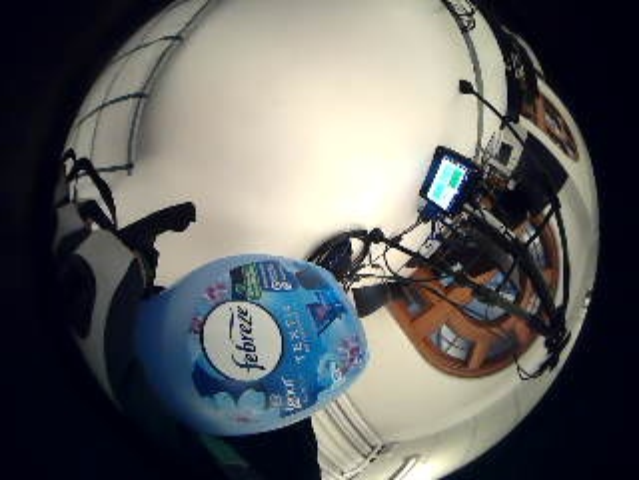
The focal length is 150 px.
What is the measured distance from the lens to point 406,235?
41.9 centimetres

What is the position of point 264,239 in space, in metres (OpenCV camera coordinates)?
(-0.082, 0.011, 0.200)

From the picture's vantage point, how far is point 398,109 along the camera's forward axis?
155 mm

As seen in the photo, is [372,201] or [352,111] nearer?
[352,111]

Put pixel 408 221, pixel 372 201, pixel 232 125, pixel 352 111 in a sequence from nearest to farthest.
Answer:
pixel 232 125 → pixel 352 111 → pixel 372 201 → pixel 408 221

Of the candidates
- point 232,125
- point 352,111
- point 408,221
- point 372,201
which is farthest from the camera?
point 408,221

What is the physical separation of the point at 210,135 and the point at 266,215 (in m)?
0.108

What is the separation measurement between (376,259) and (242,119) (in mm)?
435

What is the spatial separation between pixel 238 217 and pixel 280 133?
104 mm

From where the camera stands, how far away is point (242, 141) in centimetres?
11.5

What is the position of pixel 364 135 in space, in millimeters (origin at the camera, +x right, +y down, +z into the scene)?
(50, -120, 165)

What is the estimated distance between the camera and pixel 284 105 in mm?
110

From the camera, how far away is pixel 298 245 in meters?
0.236

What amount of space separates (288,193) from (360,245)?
207 mm

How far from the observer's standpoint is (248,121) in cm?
10.5

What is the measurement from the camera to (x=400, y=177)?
0.242 m

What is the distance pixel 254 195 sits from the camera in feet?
0.511

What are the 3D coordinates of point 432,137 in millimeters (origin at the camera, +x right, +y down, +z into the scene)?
(201, -176, 211)

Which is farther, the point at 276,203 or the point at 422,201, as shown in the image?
the point at 422,201

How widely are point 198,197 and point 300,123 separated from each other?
0.424ft

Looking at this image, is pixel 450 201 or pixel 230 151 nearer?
pixel 230 151

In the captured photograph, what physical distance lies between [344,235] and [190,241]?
227mm

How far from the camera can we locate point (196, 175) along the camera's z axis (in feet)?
0.366
